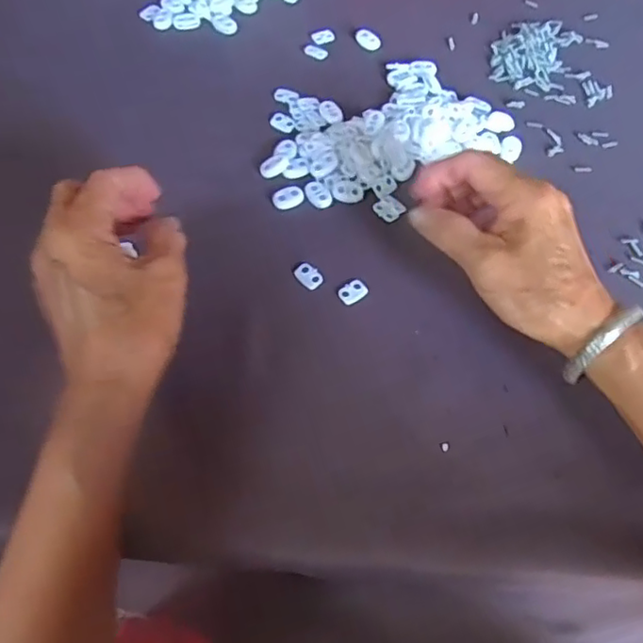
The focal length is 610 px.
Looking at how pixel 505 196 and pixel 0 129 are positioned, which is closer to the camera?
pixel 505 196

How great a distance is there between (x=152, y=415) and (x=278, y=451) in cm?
7.4

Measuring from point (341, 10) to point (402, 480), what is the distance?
43.1cm

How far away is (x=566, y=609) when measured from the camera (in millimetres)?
336

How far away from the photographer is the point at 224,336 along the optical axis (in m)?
0.377

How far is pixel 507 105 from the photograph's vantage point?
496mm

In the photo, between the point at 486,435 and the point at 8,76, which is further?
the point at 8,76

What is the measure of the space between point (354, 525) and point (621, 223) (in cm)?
29.3

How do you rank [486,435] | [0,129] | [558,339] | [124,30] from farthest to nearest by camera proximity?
1. [124,30]
2. [0,129]
3. [486,435]
4. [558,339]

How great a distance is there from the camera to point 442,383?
37.1 cm

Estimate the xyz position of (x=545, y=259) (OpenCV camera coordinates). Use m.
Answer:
(0.118, -0.033, 0.321)

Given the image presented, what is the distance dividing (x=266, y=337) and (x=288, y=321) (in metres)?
0.018

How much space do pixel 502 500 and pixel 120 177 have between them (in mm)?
278

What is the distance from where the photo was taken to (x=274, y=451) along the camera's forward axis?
349 mm

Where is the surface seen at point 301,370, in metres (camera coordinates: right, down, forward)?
(-0.012, 0.030, 0.374)

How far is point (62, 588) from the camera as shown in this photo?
257 millimetres

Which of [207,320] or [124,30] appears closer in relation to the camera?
[207,320]

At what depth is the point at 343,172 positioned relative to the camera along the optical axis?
17.44 inches

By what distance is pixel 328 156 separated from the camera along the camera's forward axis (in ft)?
1.464

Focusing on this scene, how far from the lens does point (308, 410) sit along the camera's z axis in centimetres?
36.3

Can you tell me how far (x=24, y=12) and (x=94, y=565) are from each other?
47.4cm

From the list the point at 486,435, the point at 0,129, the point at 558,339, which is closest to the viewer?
the point at 558,339

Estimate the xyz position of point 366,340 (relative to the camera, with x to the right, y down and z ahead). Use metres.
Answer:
(0.028, 0.012, 0.385)
